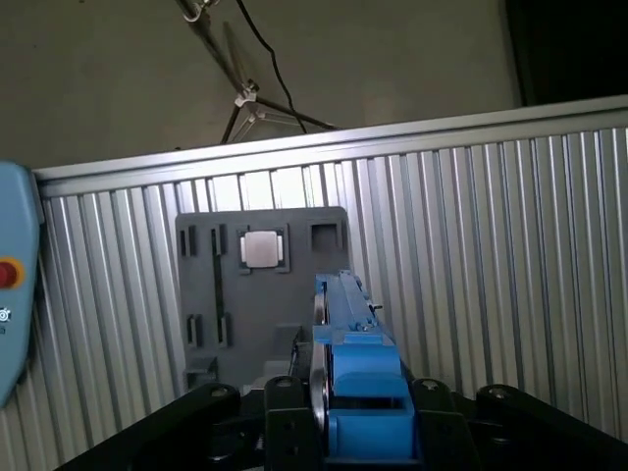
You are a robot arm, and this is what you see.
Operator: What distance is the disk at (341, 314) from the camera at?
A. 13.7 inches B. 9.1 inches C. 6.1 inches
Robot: C. 6.1 inches
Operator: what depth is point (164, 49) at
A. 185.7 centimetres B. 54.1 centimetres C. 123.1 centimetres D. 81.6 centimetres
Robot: C. 123.1 centimetres
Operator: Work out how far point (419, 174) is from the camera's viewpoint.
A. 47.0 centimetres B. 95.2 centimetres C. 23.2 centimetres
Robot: A. 47.0 centimetres
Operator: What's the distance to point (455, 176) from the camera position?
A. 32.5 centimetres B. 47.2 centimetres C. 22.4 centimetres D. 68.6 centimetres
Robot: B. 47.2 centimetres
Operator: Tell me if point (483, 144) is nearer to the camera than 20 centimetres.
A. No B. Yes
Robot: A. No
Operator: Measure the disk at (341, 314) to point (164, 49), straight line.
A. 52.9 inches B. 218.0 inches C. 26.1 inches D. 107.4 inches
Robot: A. 52.9 inches
